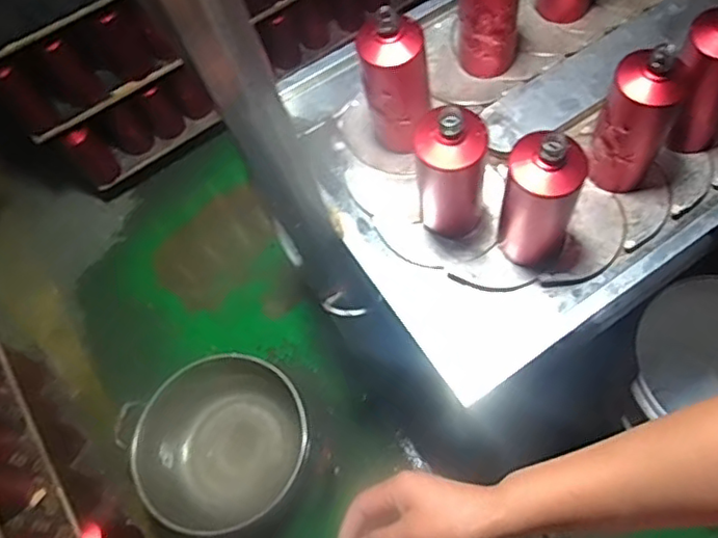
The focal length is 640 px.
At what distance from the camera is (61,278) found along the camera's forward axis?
1654 mm

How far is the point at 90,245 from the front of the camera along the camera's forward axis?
166.3 centimetres

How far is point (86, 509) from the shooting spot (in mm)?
1231

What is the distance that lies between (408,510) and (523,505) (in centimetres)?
8.9

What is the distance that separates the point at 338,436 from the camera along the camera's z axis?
1.505 m

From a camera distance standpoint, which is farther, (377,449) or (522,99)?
(377,449)

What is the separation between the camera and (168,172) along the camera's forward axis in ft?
5.663

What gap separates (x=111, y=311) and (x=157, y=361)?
0.659ft

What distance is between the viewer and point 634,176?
754mm

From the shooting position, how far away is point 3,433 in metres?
1.128

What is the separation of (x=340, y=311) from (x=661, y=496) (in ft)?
1.901

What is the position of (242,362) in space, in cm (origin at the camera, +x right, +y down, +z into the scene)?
(-23.0, 18.8, 131.9)

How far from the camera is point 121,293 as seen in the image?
1.619 m

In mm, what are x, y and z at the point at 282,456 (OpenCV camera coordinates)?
(-157, 389, 1366)

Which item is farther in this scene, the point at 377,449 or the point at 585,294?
the point at 377,449

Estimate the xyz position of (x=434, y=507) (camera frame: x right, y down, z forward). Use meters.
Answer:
(0.059, 0.182, 0.492)

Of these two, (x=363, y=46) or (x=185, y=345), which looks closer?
(x=363, y=46)

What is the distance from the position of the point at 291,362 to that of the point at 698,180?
959 mm

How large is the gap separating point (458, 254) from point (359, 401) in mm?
770

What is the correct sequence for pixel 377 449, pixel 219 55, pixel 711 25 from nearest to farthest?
pixel 219 55 → pixel 711 25 → pixel 377 449

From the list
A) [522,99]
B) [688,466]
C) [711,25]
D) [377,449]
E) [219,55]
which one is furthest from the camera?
[377,449]

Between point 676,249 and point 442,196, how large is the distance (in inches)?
11.60

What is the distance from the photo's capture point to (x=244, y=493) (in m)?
1.324
